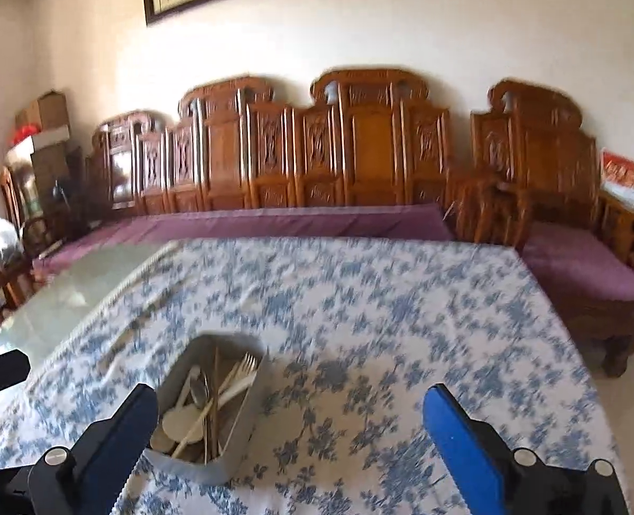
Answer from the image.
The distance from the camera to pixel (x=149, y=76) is 147.0 centimetres.
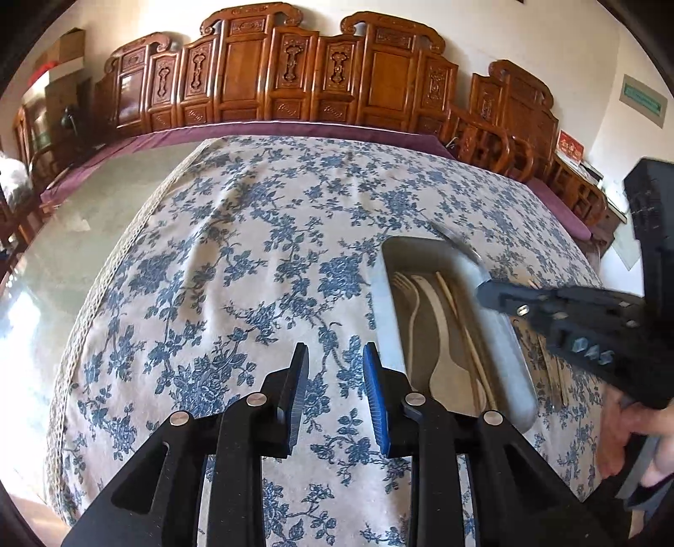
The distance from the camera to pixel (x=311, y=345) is 23.0 centimetres.
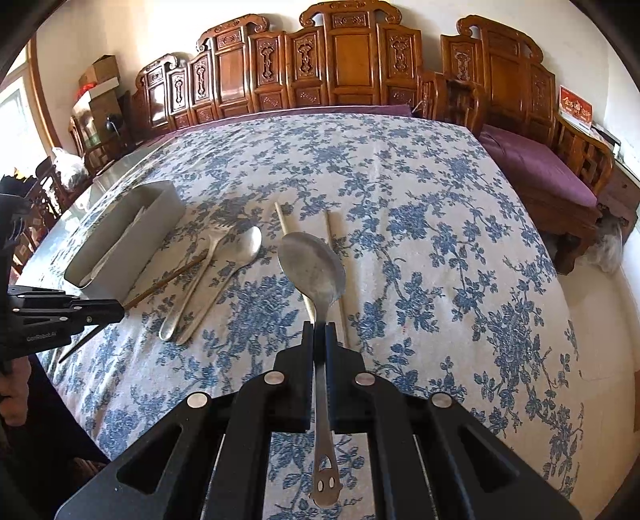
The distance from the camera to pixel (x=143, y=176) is 49.8 centimetres.
